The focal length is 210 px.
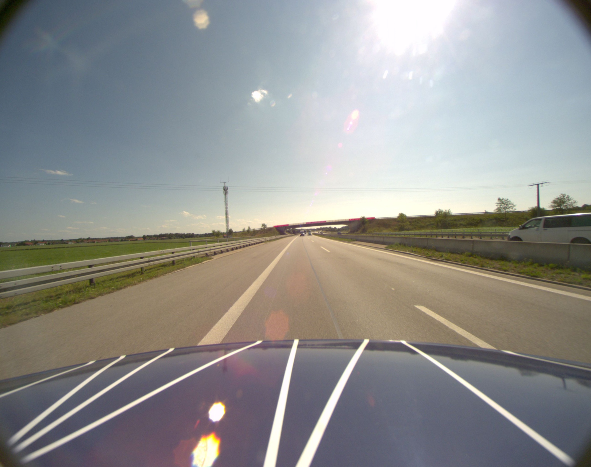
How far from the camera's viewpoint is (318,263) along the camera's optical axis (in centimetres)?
1106

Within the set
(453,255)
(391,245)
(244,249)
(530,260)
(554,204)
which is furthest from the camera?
(554,204)

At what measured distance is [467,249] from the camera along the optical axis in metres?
10.3

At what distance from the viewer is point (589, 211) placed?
7818 centimetres

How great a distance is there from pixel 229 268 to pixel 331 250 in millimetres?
10246

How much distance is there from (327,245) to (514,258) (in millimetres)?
16914

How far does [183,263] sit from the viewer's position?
11.3 m

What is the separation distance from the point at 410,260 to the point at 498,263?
3.33 metres

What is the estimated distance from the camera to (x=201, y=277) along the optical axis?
26.4 feet

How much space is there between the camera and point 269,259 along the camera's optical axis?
1298 cm

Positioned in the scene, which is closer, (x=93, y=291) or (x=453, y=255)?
(x=93, y=291)

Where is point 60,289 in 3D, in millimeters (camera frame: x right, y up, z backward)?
(-5771, -1297, -5060)

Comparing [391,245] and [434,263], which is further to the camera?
[391,245]

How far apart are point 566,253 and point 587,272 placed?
805 mm

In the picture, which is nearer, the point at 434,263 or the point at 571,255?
the point at 571,255

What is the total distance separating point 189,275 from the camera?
865 cm

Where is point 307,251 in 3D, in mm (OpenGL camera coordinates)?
(889, -1337, -17667)

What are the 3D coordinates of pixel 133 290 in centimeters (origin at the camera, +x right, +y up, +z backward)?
(-505, -171, -643)

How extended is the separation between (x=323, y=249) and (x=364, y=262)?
8107 millimetres

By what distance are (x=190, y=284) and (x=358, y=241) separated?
23646 mm

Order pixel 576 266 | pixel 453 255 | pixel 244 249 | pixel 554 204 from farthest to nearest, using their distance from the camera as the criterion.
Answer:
pixel 554 204 → pixel 244 249 → pixel 453 255 → pixel 576 266

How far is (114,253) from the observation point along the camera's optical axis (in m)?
52.3

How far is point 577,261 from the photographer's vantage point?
6220 millimetres
